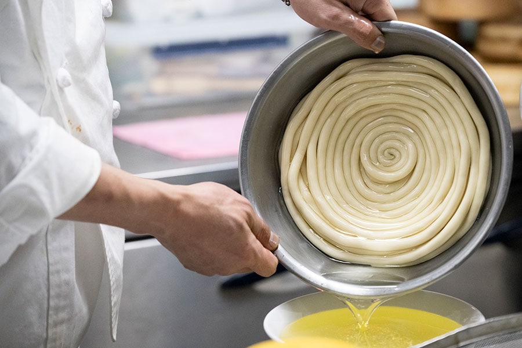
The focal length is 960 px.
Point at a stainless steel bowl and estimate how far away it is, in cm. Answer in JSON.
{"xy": [274, 127], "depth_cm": 124.4}
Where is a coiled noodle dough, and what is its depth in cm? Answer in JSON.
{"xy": [385, 161], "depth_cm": 120.1}
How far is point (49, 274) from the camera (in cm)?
106.5
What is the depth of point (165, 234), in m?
1.041
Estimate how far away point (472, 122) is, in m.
1.142
